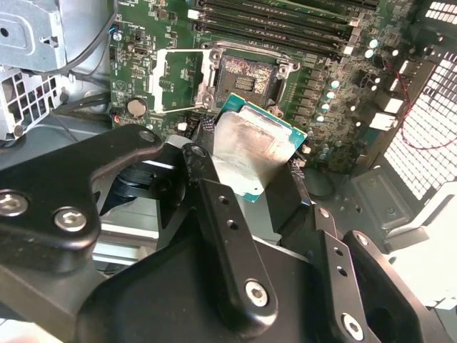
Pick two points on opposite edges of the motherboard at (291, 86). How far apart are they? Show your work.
True size ≈ 29.6 cm
Opposite edges: (111, 86), (390, 86)
Size in pixels = 390 − 111 = 279 px
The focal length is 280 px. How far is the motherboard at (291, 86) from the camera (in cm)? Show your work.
Depth = focal length × true size / size in pixels = 280 × 29.6 / 279 = 29.7 cm
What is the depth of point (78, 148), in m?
0.083
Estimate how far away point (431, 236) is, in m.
0.232
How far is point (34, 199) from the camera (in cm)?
6.2
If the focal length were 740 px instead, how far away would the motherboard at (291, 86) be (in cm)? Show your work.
Depth = focal length × true size / size in pixels = 740 × 29.6 / 279 = 78.5 cm
